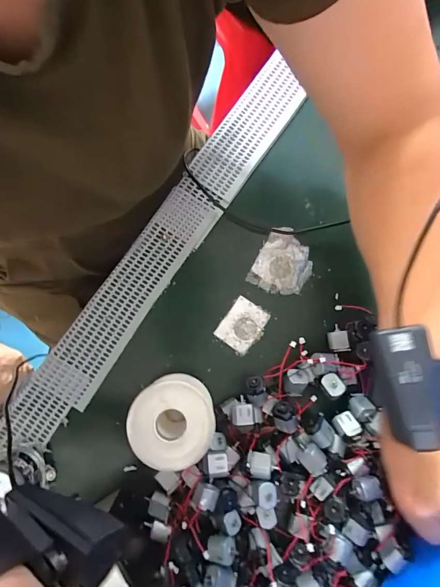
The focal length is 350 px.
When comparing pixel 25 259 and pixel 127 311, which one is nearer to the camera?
pixel 127 311

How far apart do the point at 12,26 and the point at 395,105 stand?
0.226 m

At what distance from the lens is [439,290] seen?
0.251 m

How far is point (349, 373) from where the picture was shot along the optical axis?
0.320m

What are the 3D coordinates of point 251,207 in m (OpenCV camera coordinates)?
(0.032, -0.088, 0.357)

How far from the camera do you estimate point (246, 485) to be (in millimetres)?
294

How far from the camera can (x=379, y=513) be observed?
30.1 cm

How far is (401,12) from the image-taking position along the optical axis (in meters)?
0.217

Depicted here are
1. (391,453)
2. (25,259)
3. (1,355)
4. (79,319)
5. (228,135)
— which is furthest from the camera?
(1,355)

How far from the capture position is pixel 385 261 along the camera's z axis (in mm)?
268

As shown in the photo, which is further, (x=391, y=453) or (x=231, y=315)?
(x=231, y=315)

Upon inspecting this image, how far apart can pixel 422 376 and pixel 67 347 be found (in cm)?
28.5

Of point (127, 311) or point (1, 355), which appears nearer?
point (127, 311)

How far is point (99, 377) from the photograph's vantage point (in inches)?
12.79

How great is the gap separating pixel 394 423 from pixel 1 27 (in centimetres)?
30.0

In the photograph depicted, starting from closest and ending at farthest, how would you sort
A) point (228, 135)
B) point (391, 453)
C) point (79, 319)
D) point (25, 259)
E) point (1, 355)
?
point (391, 453) → point (79, 319) → point (228, 135) → point (25, 259) → point (1, 355)

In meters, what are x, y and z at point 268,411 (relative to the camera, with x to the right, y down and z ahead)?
(0.044, 0.105, 0.313)

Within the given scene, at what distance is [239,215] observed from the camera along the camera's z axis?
354mm

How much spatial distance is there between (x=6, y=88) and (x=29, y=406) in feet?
0.840

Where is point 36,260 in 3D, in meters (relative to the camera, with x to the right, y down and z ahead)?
(-0.216, -0.039, 0.413)

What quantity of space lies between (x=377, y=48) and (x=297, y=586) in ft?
1.300

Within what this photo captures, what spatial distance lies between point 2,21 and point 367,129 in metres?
0.222

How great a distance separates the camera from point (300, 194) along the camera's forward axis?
361 mm
